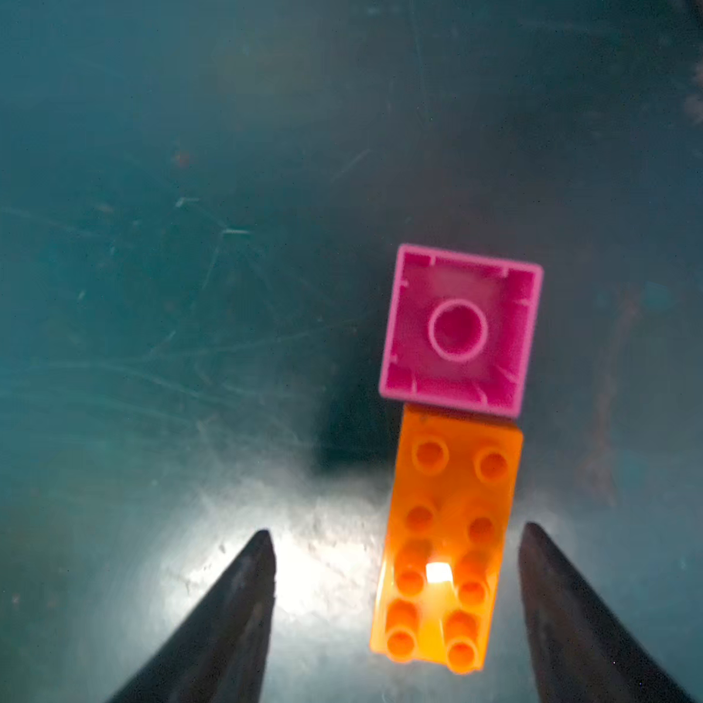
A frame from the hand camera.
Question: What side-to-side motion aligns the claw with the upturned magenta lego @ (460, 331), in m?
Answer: right by 0.02

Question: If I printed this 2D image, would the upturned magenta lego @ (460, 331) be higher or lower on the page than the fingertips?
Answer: Higher

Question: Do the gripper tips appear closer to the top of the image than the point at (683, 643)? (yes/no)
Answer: Yes

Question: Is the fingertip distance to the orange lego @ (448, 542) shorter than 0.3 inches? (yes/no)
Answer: No

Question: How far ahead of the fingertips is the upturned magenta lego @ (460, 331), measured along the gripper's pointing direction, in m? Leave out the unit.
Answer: 0.02

